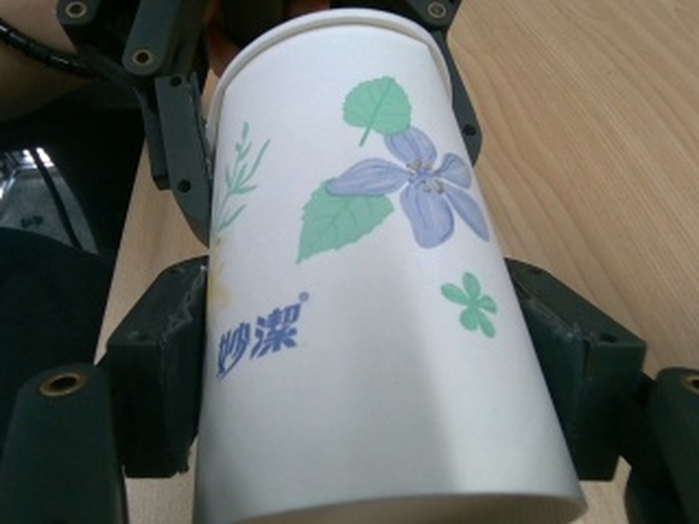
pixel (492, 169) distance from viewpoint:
10.7 inches
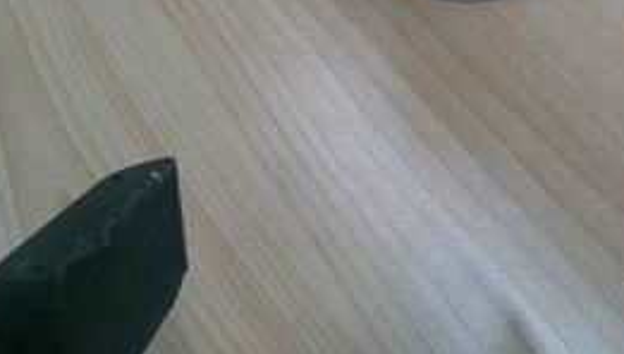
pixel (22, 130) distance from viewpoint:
7.0 inches
